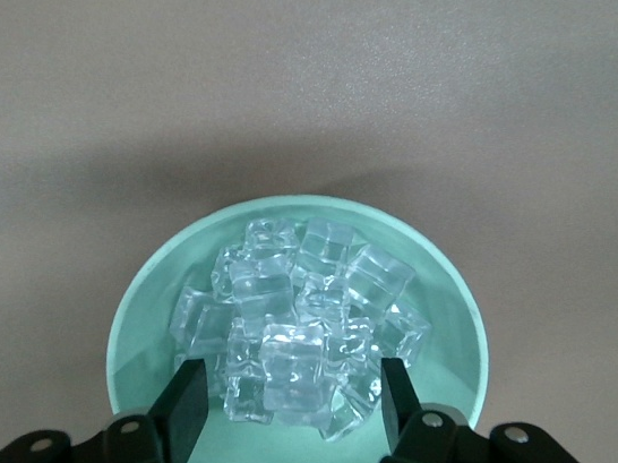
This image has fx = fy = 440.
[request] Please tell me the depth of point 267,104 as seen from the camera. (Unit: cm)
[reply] 18.3 cm
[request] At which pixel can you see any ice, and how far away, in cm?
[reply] 301,307, 17.8 cm
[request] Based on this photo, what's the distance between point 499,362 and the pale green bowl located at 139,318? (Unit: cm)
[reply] 16.8 cm
